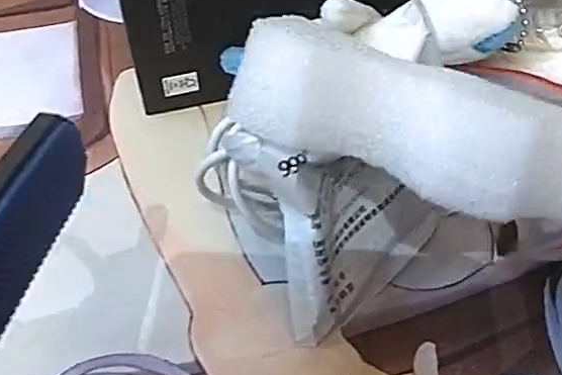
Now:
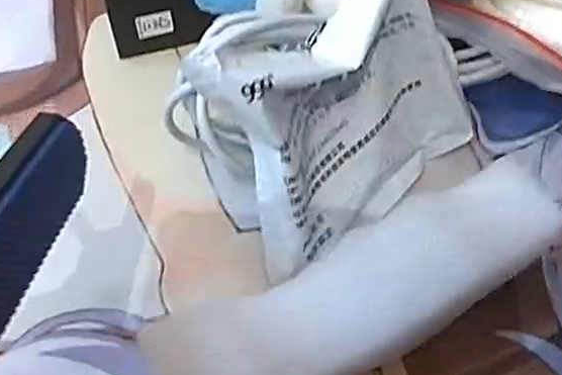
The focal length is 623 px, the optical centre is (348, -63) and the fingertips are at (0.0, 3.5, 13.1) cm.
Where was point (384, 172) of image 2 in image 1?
[401, 231]
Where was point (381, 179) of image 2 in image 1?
[398, 237]
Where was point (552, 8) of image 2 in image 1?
[560, 53]
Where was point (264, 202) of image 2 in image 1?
[292, 261]
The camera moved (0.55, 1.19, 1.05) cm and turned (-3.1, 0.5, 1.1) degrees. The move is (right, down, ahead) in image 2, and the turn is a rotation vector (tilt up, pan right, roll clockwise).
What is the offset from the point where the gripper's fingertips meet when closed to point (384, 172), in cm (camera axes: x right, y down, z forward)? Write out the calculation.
Match in image 1: (401, 231)
Lens distortion: too large to triangulate
Estimated depth ≈ 15.7 cm
Right of the camera ≈ 1.0 cm
Down from the camera ≈ 6.2 cm
Offset = (right, down, depth) - fingertips = (1.0, 6.2, 15.7) - (0.0, 3.5, 13.1) = (1.0, 2.7, 2.6) cm
Between the fingers? no
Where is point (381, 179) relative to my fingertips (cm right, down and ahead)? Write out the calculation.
Match in image 1: (398, 237)
Lens distortion: too large to triangulate
Estimated depth ≈ 15.6 cm
Right of the camera ≈ 0.9 cm
Down from the camera ≈ 6.4 cm
Offset = (right, down, depth) - fingertips = (0.9, 6.4, 15.6) - (0.0, 3.5, 13.1) = (0.9, 2.9, 2.5) cm
Between the fingers? no
